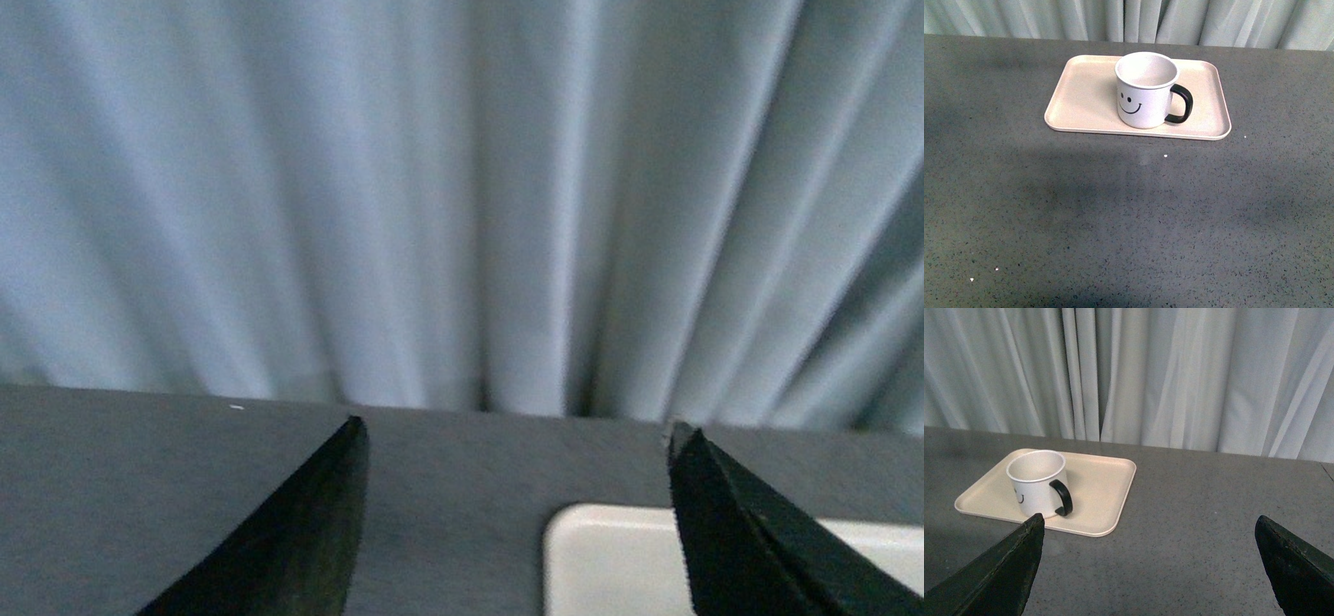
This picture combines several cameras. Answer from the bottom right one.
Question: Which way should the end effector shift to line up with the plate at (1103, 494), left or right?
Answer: left

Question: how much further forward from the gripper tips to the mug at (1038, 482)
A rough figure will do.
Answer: about 242 mm

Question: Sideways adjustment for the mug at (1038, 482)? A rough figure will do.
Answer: 145 mm to the left

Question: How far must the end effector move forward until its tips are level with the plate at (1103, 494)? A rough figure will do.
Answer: about 322 mm

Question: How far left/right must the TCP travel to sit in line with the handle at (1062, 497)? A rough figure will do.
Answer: 111 mm to the left

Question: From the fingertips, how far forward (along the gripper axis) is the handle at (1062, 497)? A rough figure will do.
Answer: about 239 mm

